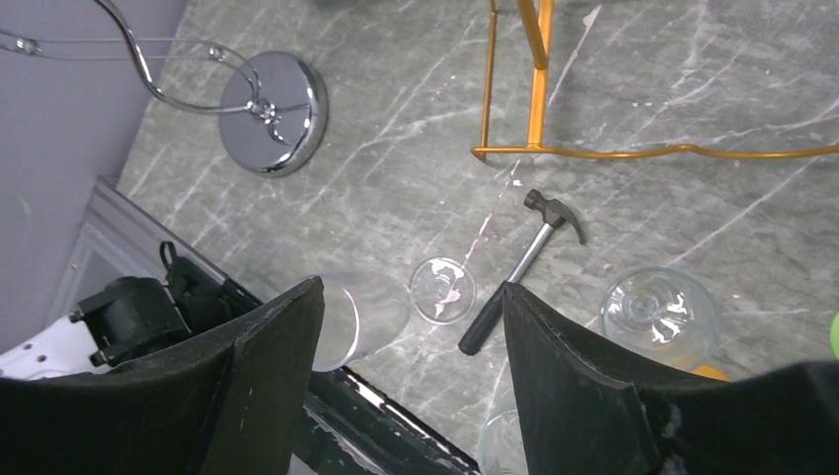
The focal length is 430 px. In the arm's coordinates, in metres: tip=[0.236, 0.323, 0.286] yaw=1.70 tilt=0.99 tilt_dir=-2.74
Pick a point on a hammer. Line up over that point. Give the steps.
Hammer: pixel (524, 257)
Where the gripper would land: (535, 273)
Error right in the picture: about -0.007 m
Error up in the picture: about 0.014 m
Picture right, in the arm's axes = (cos(yaw), sin(yaw)) = (cos(1.70), sin(1.70)) = (-0.129, 0.992)
Picture up, in the arm's axes = (-sin(yaw), cos(yaw)) = (-0.992, -0.129)
Move = error right * picture right + error up * picture up = -0.007 * (-0.129, 0.992) + 0.014 * (-0.992, -0.129) = (-0.013, -0.009) m
Goal = tip + move = (0.236, 0.323) + (-0.013, -0.009) = (0.223, 0.314) m
Distance to move = sqrt((-0.013)^2 + (-0.009)^2) = 0.016 m
Lined up before moving (within 0.02 m)? 0.016 < 0.02, so yes
